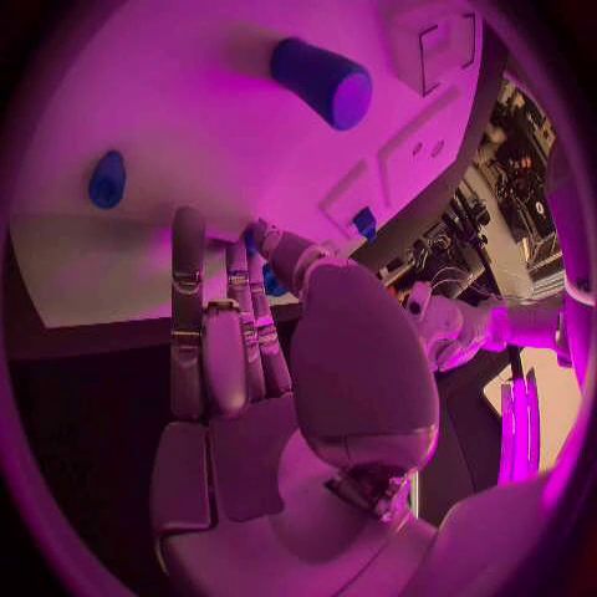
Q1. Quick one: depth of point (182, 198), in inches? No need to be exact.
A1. 3 in.

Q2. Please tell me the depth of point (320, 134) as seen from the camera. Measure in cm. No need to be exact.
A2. 8 cm.

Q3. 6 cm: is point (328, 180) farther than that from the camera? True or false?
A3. True.

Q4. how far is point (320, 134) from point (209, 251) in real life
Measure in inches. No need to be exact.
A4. 4 in.

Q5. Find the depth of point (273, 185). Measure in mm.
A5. 102 mm.

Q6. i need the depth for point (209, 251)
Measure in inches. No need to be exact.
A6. 5 in.

